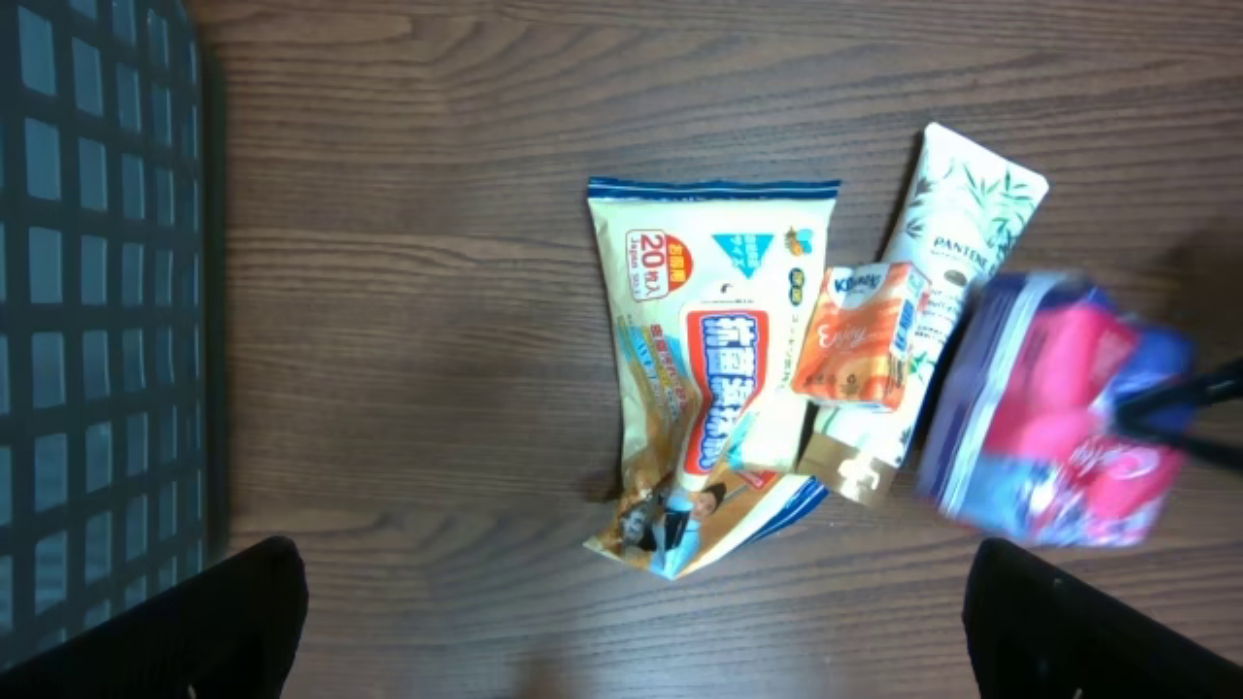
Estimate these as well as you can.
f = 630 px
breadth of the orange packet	5.0 cm.
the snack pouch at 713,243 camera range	32.8 cm.
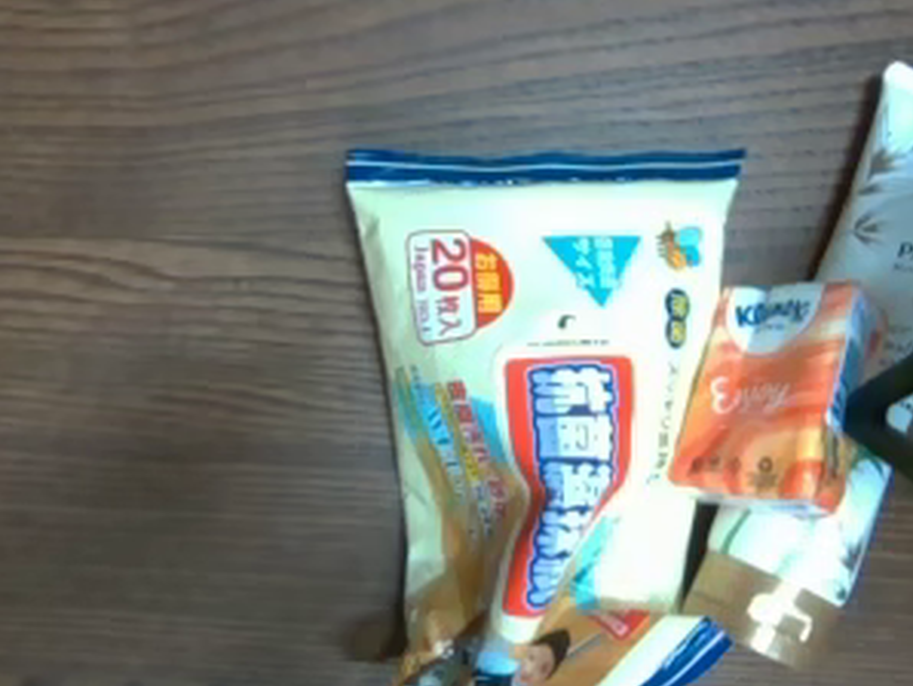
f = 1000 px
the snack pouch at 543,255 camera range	32.8 cm.
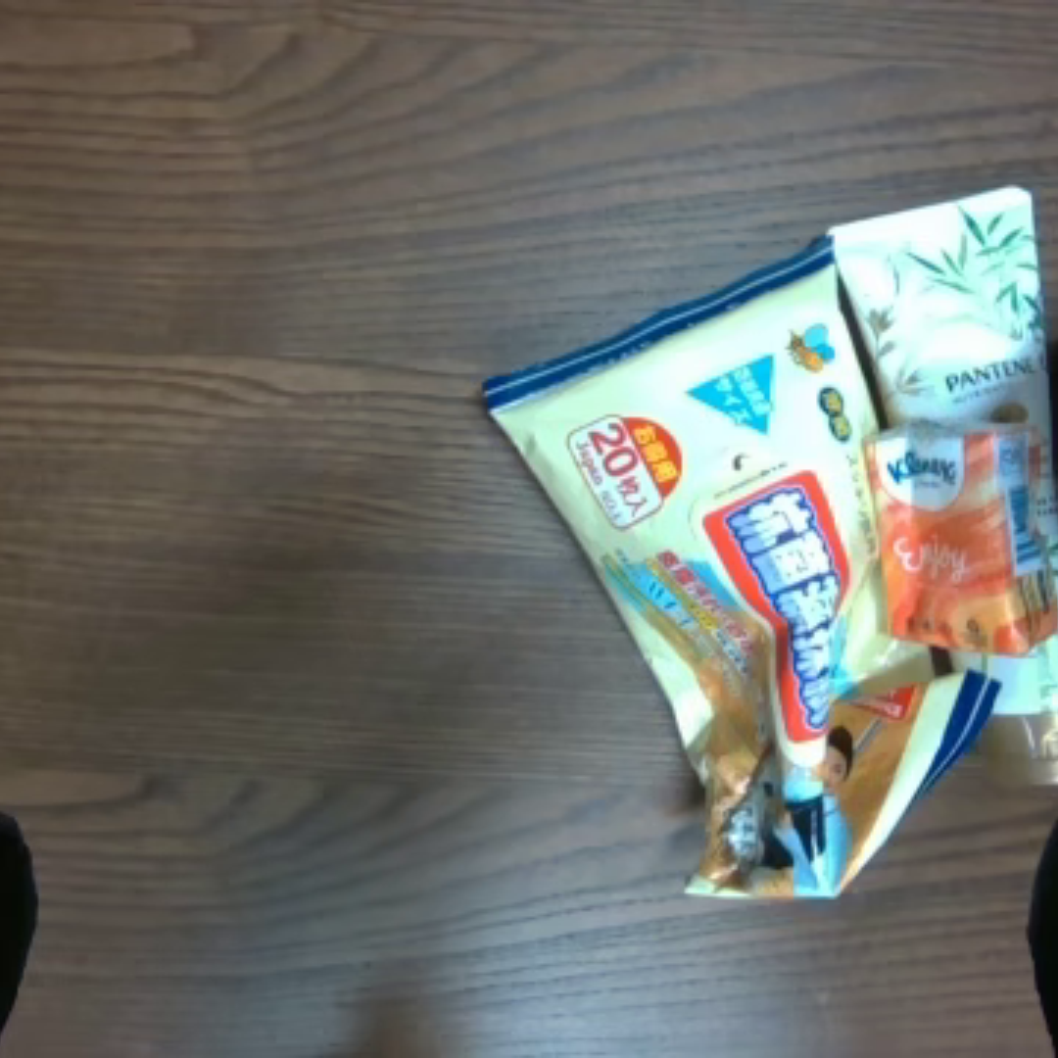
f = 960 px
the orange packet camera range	30.6 cm.
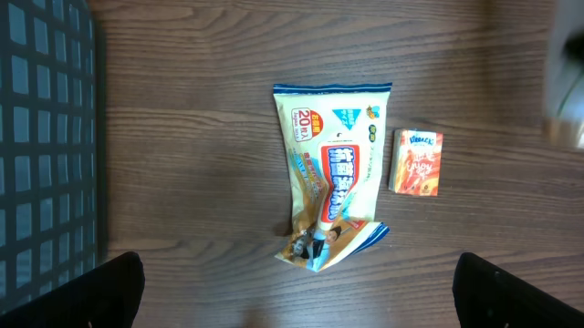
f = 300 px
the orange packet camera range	34.0 cm.
